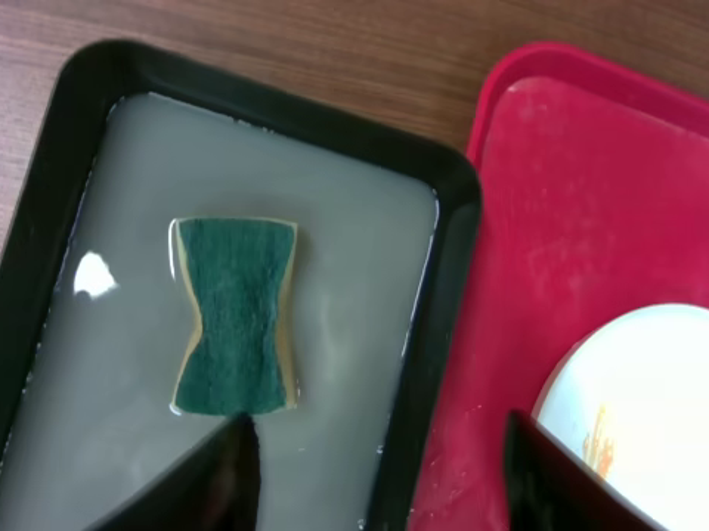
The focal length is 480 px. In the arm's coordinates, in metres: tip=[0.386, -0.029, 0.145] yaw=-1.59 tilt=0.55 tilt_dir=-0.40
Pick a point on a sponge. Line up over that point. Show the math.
Sponge: pixel (235, 251)
Spot straight below the gripper: (311, 347)
Error right in the picture ≈ -0.037 m
Error up in the picture ≈ 0.045 m
Picture right, in the arm's axes = (cos(yaw), sin(yaw)) = (cos(-1.59), sin(-1.59)) = (-0.019, -1.000)
Picture up, in the arm's axes = (-sin(yaw), cos(yaw)) = (1.000, -0.019)
Move = error right × picture right + error up × picture up = -0.037 × (-0.019, -1.000) + 0.045 × (1.000, -0.019) = (0.046, 0.036) m
Target = tip + move = (0.386, -0.029) + (0.046, 0.036) = (0.432, 0.007) m
Length of the move = √(0.046² + 0.036²) = 0.058 m
Lined up already (within 0.02 m)? 0.058 ≥ 0.02, so no
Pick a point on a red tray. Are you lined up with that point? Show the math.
Red tray: pixel (662, 204)
Spot straight below the gripper: (311, 347)
Error right in the picture ≈ 0.216 m
Error up in the picture ≈ 0.084 m
Picture right, in the arm's axes = (cos(yaw), sin(yaw)) = (cos(-1.59), sin(-1.59)) = (-0.019, -1.000)
Picture up, in the arm's axes = (-sin(yaw), cos(yaw)) = (1.000, -0.019)
Move = error right × picture right + error up × picture up = 0.216 × (-0.019, -1.000) + 0.084 × (1.000, -0.019) = (0.080, -0.218) m
Target = tip + move = (0.386, -0.029) + (0.080, -0.218) = (0.466, -0.247) m
Length of the move = √(0.080² + (-0.218)²) = 0.232 m
Lined up (within 0.02 m)? 0.232 ≥ 0.02, so no
